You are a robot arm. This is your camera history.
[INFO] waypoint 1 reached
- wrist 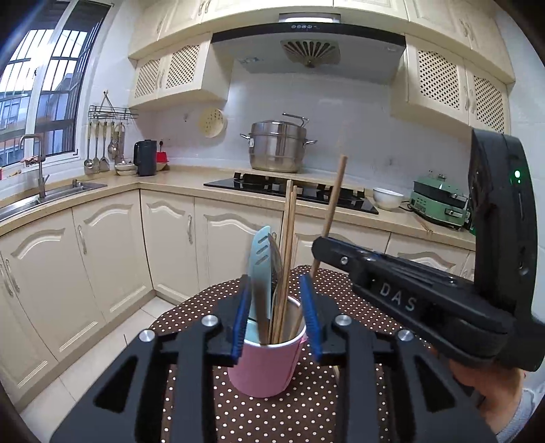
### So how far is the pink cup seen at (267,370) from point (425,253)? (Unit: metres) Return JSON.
{"result_m": 0.750}

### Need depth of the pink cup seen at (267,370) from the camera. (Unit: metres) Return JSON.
{"result_m": 0.166}

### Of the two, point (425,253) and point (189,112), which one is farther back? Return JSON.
{"result": "point (189,112)"}

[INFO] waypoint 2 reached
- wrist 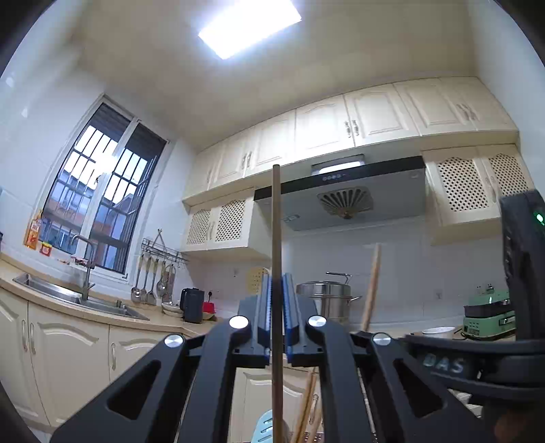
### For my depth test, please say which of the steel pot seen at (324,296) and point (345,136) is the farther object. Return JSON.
{"result": "point (345,136)"}

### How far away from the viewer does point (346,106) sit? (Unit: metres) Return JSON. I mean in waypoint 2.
{"result_m": 1.089}

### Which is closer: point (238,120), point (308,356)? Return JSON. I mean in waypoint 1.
{"result": "point (308,356)"}

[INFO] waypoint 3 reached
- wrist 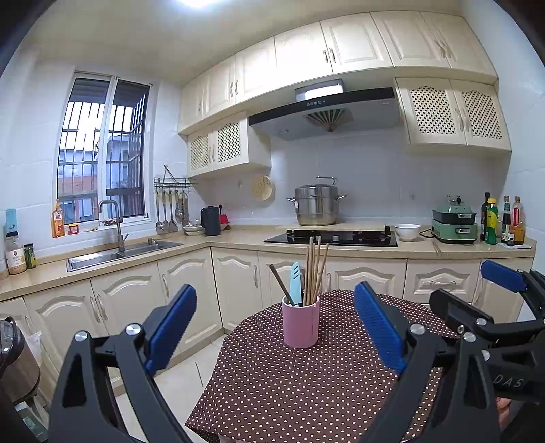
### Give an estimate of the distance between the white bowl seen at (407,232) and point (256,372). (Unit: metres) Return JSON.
{"result_m": 0.954}

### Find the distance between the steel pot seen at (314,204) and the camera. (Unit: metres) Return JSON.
{"result_m": 1.197}

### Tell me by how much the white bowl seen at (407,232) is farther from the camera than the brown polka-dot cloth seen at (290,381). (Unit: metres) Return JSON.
{"result_m": 0.608}

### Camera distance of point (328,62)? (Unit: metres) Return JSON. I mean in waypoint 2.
{"result_m": 1.007}

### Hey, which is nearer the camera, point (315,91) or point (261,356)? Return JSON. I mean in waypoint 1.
{"result": "point (261,356)"}

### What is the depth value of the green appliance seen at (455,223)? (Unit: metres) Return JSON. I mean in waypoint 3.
{"result_m": 0.733}

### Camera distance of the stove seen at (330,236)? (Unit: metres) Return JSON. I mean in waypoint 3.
{"result_m": 1.103}

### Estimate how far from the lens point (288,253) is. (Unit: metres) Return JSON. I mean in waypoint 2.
{"result_m": 1.450}

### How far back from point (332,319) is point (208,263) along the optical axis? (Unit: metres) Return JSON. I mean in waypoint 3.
{"result_m": 0.868}

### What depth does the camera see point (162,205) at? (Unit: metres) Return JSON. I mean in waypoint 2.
{"result_m": 1.539}

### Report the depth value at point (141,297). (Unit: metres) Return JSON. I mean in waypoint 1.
{"result_m": 1.061}

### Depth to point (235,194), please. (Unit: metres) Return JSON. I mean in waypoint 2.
{"result_m": 1.492}

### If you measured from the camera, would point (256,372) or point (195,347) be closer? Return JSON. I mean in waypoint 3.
{"result": "point (256,372)"}

